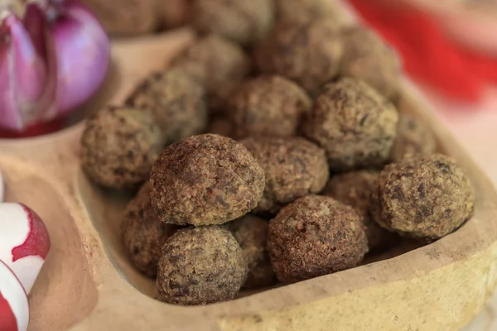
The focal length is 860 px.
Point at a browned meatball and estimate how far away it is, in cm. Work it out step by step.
Position in the image: (205, 181)
Edge pixels: (151, 189), (263, 174)
Apparent size = sqrt((263 - 151)**2 + (189 - 174)**2) = 113 px
Physical size ~ 3.9 cm
Depth = focal length * physical size / apparent size = 860 * 3.9 / 113 = 29.7 cm
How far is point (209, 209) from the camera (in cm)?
29.3
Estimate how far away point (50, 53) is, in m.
0.372
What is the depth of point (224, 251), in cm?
29.6
